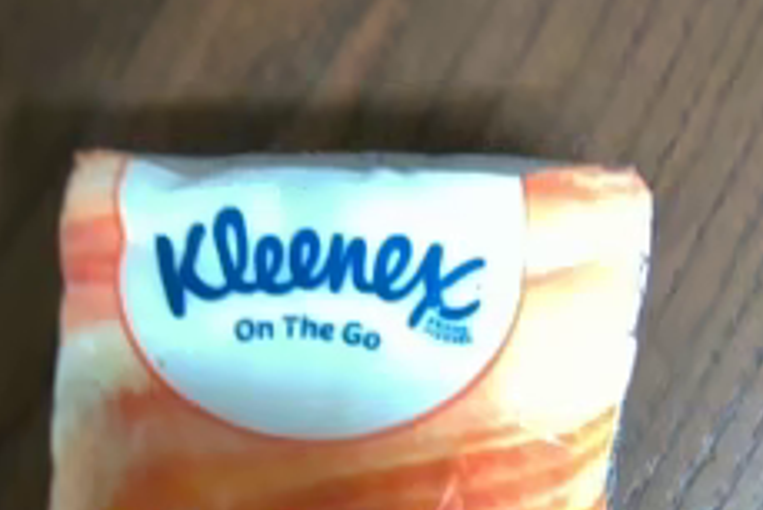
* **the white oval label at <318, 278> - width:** 2 centimetres
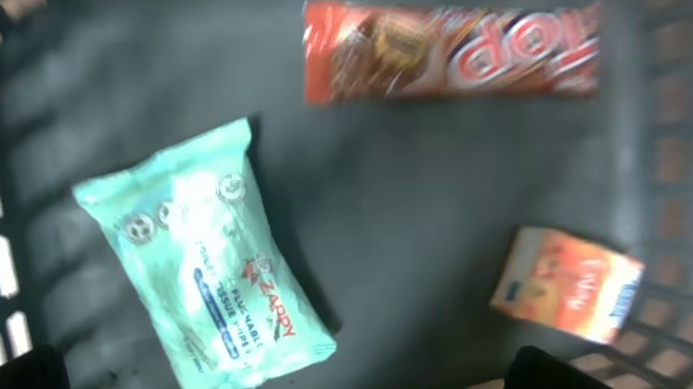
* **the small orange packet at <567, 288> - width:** 5 centimetres
